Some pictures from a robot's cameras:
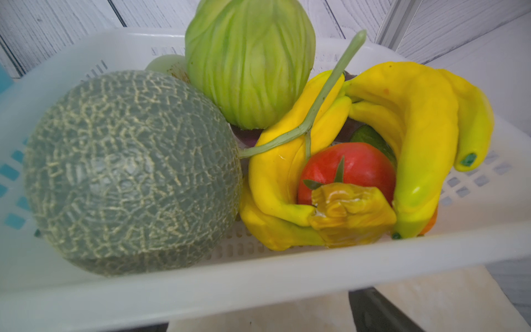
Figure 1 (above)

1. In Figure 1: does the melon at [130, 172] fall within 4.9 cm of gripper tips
No
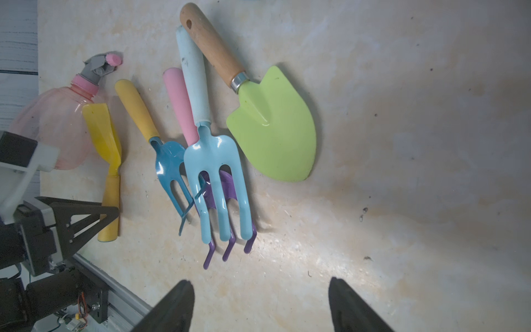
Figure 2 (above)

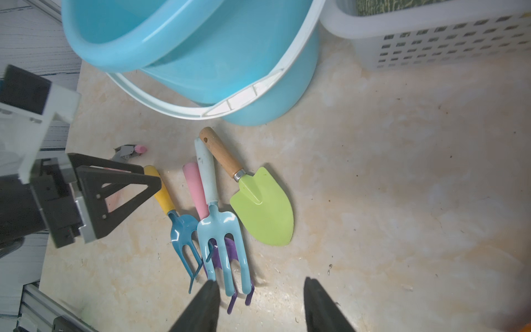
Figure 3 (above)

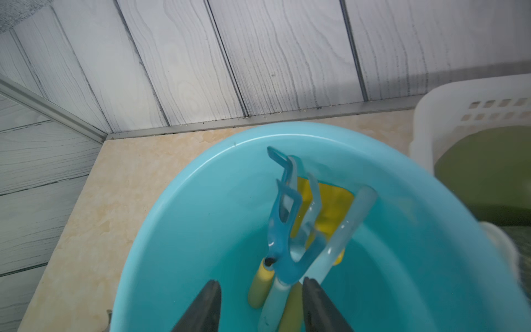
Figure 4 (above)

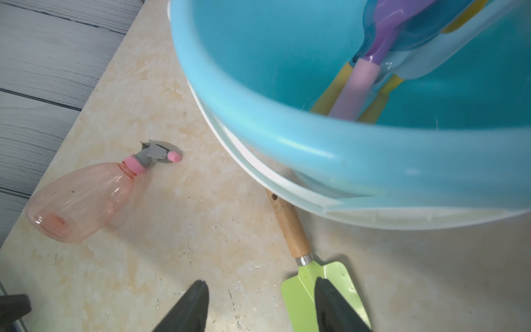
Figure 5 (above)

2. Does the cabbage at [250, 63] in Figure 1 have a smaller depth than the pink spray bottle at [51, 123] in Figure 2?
Yes
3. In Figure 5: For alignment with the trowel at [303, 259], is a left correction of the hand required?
No
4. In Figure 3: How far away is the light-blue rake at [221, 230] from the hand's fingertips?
Approximately 17.5 cm
